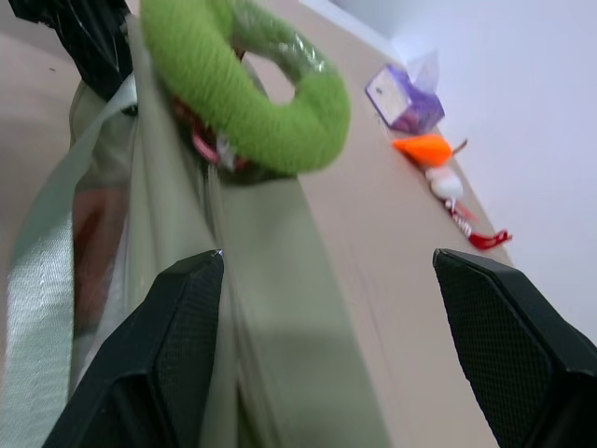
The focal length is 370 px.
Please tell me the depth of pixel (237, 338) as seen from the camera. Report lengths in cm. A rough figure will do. 10 cm
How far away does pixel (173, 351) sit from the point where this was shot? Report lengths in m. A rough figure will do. 0.07 m
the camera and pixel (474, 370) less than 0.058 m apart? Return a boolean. false
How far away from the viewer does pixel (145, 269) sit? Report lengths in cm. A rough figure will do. 10 cm
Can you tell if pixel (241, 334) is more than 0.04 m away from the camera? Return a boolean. true
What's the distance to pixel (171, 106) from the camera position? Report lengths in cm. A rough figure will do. 12 cm
